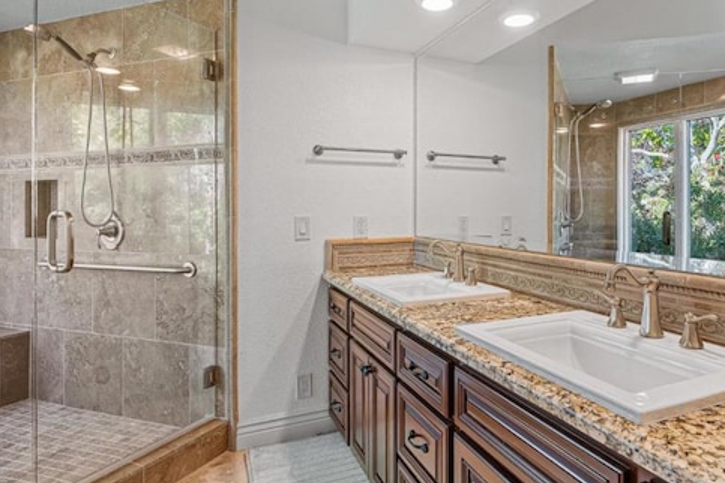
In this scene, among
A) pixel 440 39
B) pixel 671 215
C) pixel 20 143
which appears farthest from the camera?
pixel 20 143

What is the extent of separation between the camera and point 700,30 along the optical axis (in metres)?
1.20

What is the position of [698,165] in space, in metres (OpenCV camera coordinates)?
(0.93, -0.21, 1.18)

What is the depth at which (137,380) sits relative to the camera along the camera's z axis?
2.51 meters

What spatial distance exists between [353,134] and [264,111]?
0.47 m

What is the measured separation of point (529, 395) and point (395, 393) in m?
0.78

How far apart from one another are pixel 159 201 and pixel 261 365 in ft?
3.26

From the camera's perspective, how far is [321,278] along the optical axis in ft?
8.24

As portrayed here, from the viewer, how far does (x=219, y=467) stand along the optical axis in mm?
2280

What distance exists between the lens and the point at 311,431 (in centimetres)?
254

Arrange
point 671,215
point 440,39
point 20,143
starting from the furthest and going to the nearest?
point 20,143 → point 440,39 → point 671,215

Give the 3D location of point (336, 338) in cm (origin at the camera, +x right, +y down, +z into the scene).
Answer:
(-12, 47, 234)

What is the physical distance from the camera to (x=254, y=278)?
240cm

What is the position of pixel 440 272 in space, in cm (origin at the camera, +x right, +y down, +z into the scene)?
(40, 15, 232)

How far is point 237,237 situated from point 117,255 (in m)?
0.71

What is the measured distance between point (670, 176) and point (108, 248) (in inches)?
102

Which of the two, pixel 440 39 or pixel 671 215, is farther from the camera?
pixel 440 39

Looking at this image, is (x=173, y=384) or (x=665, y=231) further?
(x=173, y=384)

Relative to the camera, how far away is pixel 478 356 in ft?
3.61

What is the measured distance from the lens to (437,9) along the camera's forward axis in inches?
77.0

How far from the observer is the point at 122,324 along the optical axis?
2.57m

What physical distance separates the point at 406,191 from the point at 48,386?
219cm

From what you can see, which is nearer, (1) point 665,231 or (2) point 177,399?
(1) point 665,231
